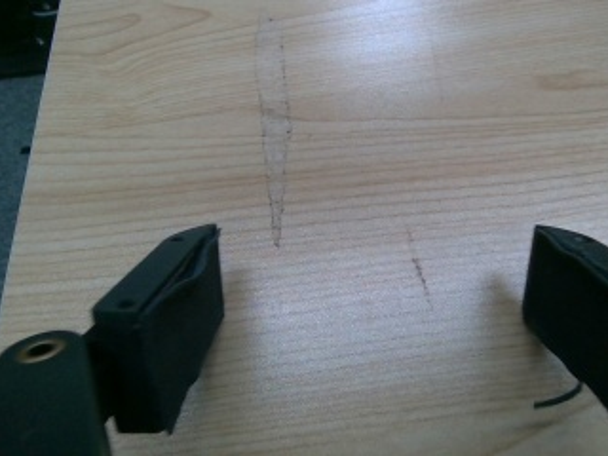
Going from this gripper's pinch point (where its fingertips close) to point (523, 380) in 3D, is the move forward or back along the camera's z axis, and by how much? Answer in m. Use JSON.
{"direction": "back", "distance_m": 0.020}

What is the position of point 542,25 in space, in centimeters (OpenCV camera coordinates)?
(8.6, -7.3, 14.1)

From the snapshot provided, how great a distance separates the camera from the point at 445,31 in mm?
143

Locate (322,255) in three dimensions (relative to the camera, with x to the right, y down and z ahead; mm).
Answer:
(5, 7, 110)

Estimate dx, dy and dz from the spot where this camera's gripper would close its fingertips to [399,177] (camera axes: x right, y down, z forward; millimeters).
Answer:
(9, -22, 6)

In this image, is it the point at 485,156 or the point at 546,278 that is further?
the point at 485,156

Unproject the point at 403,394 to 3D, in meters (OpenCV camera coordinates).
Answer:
(0.023, 0.038, 0.094)

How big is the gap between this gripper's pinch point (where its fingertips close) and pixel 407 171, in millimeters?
27

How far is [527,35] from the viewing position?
0.458 feet

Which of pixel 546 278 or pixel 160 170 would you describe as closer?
pixel 546 278

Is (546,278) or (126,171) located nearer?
(546,278)

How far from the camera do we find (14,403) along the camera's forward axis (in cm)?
5.4

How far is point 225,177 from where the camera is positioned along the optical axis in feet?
0.405

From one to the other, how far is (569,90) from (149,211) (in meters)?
0.137

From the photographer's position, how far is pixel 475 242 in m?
0.108

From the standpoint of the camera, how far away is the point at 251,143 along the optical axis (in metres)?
0.128

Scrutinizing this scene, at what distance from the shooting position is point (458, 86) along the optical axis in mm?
132

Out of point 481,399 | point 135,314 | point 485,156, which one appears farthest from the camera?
point 485,156

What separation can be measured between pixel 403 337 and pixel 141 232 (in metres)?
0.076

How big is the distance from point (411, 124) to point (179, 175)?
7.2cm

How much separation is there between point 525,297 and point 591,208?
3.8 centimetres

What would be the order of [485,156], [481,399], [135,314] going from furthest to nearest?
[485,156]
[481,399]
[135,314]

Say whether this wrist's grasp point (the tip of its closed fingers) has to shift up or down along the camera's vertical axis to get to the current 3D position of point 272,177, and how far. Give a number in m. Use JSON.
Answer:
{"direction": "up", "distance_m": 0.022}

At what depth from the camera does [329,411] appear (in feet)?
0.308

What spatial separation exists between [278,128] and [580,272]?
9.2 centimetres

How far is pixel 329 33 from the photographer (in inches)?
5.78
